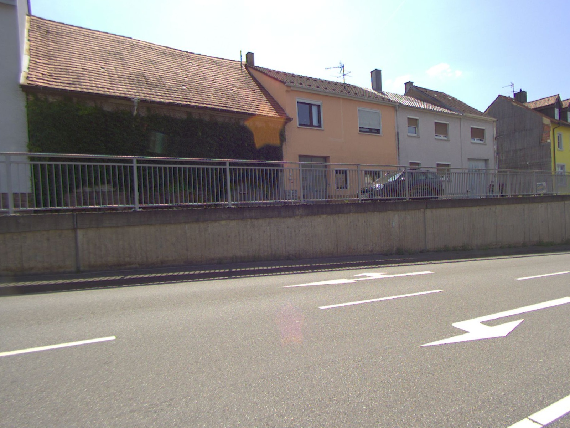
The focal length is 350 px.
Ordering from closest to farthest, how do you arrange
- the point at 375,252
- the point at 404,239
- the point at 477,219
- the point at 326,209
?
the point at 326,209, the point at 375,252, the point at 404,239, the point at 477,219

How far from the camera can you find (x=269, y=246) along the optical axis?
34.7 ft

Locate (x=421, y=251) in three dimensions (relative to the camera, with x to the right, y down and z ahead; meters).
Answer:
(5.22, 1.37, 13.30)

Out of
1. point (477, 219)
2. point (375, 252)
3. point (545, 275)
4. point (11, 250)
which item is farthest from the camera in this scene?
point (477, 219)

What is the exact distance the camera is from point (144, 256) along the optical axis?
8818 mm

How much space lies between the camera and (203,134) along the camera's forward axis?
638 inches

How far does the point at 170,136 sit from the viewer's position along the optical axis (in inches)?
607

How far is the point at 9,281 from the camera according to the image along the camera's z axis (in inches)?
276

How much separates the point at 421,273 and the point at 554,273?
3592mm

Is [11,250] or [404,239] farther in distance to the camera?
[404,239]

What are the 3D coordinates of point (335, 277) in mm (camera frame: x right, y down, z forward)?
(1201, 1458, 8354)

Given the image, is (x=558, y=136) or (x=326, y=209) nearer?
(x=326, y=209)

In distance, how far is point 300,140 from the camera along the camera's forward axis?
766 inches

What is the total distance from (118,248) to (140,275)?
1.18m

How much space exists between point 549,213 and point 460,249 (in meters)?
9.18

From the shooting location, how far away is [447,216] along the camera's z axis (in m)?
14.8

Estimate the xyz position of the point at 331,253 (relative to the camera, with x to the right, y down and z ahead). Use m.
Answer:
(1.57, 1.27, 11.70)

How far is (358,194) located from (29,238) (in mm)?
11095

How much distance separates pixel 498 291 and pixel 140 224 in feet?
26.8

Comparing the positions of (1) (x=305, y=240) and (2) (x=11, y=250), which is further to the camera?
(1) (x=305, y=240)

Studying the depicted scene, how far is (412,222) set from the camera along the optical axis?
13731 millimetres

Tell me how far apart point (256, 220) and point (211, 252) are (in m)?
1.60

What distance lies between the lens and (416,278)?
8.43 metres
